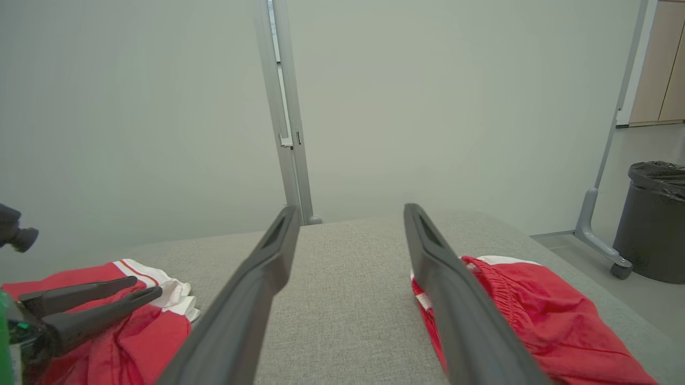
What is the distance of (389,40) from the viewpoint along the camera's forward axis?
2.217 feet

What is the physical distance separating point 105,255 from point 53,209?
0.510 metres

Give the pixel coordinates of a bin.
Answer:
(655, 225)

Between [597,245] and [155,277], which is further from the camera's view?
[597,245]

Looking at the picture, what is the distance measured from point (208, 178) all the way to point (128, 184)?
227mm

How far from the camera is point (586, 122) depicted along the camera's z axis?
0.798m

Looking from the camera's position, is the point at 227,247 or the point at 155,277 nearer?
the point at 155,277

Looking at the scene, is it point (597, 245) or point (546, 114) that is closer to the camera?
point (546, 114)

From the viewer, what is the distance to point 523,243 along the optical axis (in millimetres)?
421

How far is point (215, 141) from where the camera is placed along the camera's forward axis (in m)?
0.715

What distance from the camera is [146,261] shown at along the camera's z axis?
42.1 cm

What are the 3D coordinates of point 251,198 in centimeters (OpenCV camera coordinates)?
(-26.9, 2.1, 78.2)

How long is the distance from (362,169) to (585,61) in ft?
2.362

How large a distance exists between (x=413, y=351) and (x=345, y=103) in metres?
0.619

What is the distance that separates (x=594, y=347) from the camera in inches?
8.03

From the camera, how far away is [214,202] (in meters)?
0.774

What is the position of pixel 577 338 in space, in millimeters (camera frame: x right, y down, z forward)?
(197, 124, 210)

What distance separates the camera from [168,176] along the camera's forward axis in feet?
2.409
